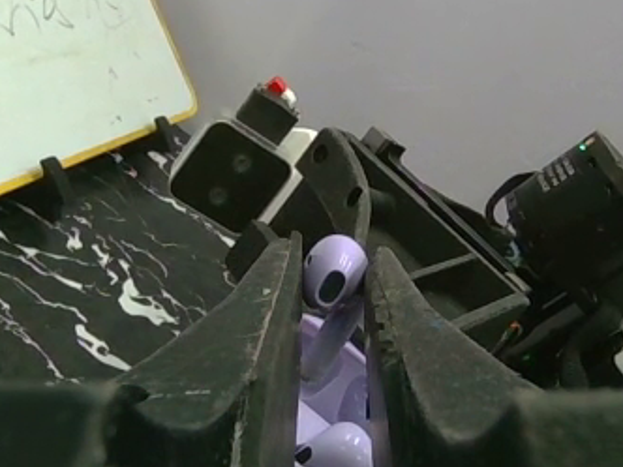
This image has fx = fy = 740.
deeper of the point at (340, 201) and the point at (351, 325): point at (340, 201)
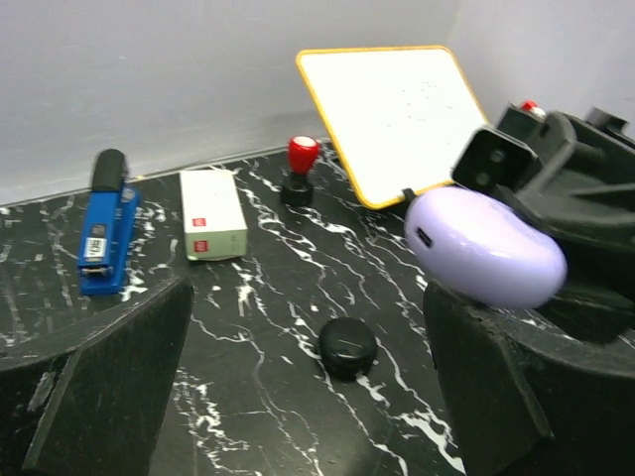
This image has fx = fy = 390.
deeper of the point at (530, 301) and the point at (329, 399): point at (329, 399)
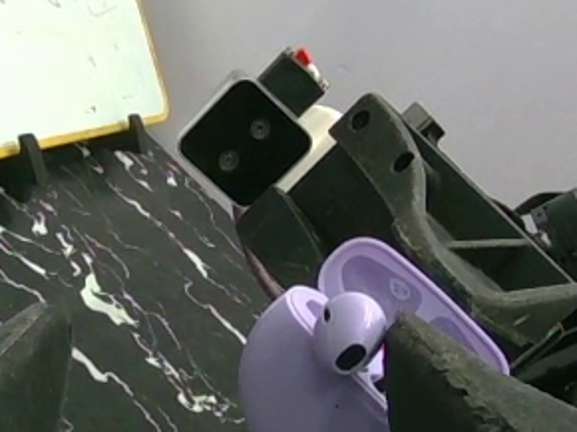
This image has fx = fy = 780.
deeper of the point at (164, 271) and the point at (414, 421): point at (164, 271)
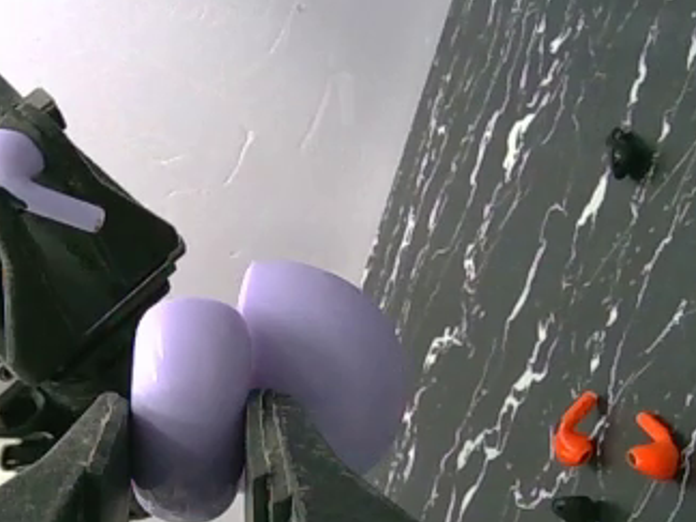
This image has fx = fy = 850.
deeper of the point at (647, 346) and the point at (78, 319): point at (647, 346)
